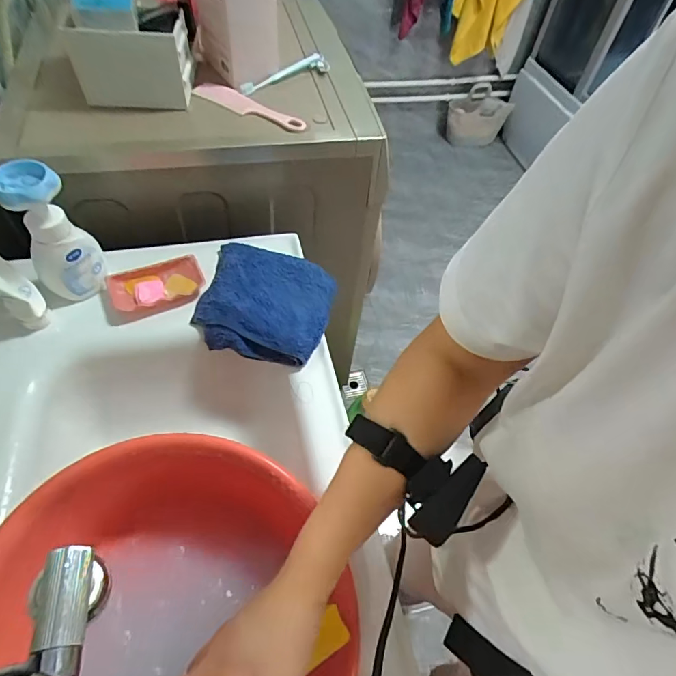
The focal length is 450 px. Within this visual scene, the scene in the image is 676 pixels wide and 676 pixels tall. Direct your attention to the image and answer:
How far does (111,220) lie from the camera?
0.724m

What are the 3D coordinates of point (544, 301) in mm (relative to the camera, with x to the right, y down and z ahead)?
(119, -21, 260)

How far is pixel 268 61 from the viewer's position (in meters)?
0.986

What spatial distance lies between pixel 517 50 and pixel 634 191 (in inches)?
93.51

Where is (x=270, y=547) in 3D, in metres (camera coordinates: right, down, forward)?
(-0.079, 0.246, 0.530)

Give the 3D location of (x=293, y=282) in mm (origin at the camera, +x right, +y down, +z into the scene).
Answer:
(-67, -84, 678)

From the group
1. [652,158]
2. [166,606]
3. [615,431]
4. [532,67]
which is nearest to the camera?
[652,158]

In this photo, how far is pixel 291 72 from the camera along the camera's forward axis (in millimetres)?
803

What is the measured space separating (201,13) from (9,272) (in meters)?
0.532

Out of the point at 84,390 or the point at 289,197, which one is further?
the point at 289,197

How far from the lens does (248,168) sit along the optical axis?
72.2cm

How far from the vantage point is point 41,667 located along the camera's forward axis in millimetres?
248

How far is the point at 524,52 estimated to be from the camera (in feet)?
7.023

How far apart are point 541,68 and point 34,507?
2.390 meters

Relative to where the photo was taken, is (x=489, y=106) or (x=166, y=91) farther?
(x=489, y=106)

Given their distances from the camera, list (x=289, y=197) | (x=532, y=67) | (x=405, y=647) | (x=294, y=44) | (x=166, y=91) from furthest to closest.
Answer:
(x=532, y=67) > (x=294, y=44) > (x=289, y=197) > (x=166, y=91) > (x=405, y=647)

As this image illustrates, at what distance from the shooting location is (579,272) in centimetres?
22.5

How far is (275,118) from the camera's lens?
2.384 feet

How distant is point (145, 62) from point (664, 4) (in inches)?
77.41

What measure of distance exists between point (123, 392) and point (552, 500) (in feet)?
1.840

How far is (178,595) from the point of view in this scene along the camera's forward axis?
51.4cm

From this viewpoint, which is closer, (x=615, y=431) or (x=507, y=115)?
(x=615, y=431)

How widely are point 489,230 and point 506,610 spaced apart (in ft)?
0.897
